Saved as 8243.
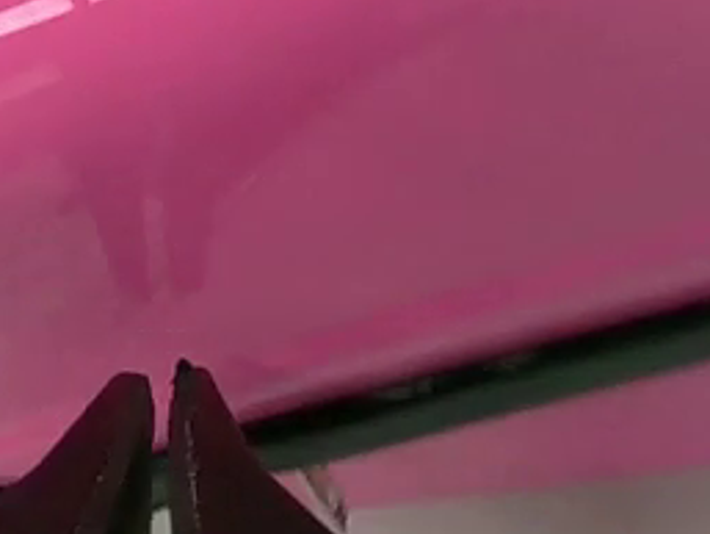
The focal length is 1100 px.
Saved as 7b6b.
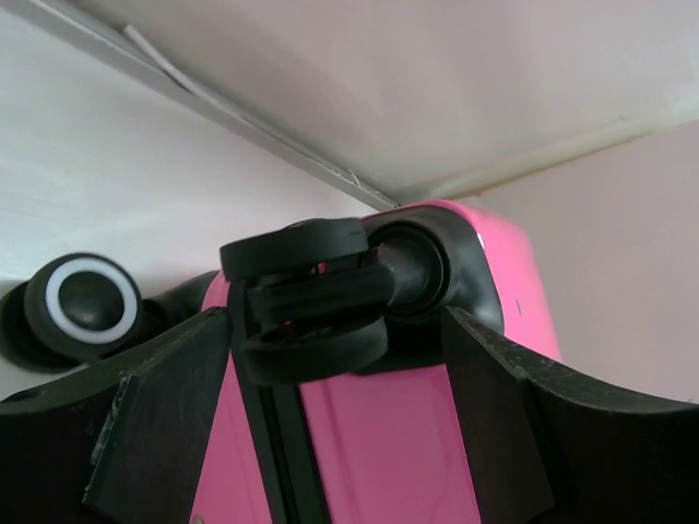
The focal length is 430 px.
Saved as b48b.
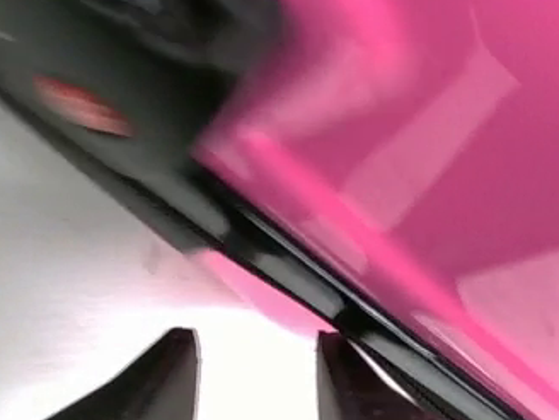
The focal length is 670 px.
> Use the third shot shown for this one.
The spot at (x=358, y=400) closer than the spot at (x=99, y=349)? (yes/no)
Yes.
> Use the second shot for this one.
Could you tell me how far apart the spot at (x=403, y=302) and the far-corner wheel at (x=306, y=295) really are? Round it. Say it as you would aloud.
Five centimetres.
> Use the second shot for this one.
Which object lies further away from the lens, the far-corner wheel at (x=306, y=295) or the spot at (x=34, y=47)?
The spot at (x=34, y=47).
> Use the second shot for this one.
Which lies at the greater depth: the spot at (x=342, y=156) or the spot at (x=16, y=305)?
The spot at (x=342, y=156).
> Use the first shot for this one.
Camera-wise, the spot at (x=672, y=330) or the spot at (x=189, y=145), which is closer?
The spot at (x=189, y=145).
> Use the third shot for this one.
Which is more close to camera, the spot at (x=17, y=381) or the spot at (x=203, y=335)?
The spot at (x=17, y=381).
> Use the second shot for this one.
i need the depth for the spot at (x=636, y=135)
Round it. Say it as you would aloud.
Sixty-eight centimetres.
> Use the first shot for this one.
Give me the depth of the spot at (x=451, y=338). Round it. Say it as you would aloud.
Seventeen centimetres.
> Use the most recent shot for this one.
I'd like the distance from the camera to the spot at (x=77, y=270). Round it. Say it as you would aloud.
Twenty-two centimetres.
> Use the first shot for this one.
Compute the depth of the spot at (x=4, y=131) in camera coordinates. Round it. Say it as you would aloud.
Fourteen centimetres.
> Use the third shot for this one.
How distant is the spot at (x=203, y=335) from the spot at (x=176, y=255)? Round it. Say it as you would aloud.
Three centimetres.
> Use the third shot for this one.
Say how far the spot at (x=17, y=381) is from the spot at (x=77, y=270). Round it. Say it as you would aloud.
Four centimetres.
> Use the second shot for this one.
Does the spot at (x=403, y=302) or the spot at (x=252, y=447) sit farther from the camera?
The spot at (x=252, y=447).
